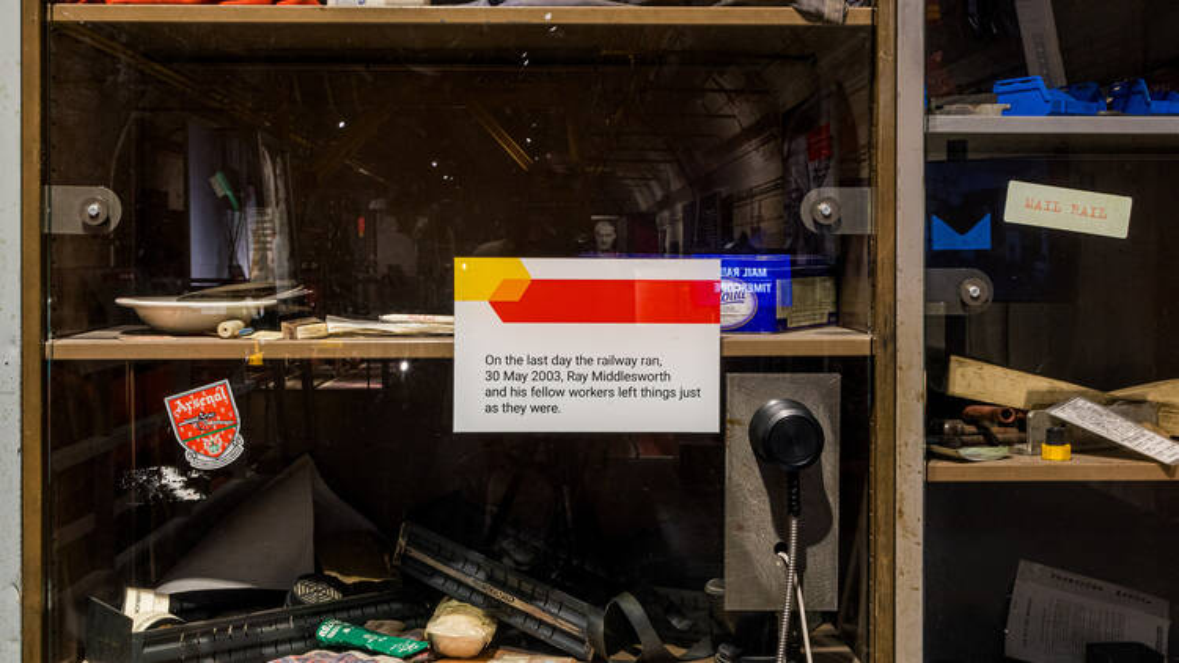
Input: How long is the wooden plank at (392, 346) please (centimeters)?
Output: 70.4 cm
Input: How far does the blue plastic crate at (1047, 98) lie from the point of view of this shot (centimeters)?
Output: 81.6 cm
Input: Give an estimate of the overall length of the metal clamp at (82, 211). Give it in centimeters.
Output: 6.1 cm
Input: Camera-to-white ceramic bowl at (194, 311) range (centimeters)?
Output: 83.6 cm
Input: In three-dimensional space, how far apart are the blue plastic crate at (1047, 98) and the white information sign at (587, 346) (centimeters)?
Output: 45.5 cm
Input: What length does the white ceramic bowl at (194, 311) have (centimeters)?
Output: 14.3 cm
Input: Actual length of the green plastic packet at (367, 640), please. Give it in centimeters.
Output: 10.3 cm
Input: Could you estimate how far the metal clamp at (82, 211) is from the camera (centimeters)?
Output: 79.6 cm
